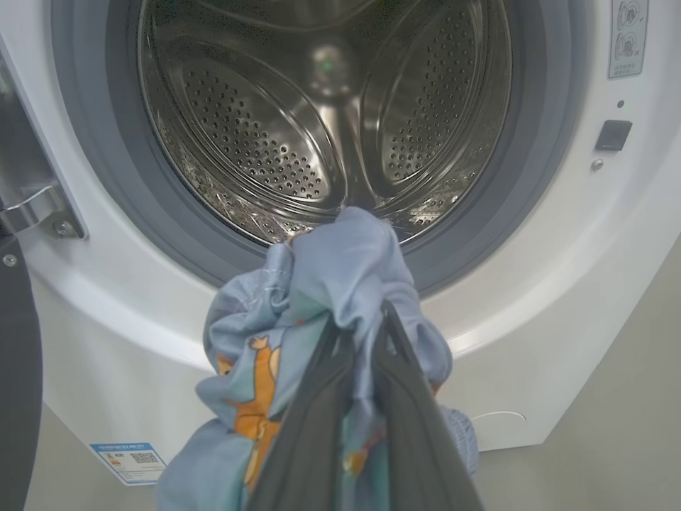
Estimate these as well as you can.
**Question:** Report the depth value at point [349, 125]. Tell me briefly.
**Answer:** Close to 53.7cm.

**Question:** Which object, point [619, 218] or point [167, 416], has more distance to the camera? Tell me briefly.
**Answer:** Point [167, 416] is further away.

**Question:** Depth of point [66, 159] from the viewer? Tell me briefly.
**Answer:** 23.5cm from the camera.

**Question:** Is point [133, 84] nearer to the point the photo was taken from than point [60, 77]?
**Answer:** No

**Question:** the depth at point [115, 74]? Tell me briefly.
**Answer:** Roughly 21.7cm from the viewpoint.

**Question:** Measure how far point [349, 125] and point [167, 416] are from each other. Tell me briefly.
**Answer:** Roughly 44.4cm in a straight line.

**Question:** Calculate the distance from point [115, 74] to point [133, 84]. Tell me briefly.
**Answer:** Estimated: 2.4cm.

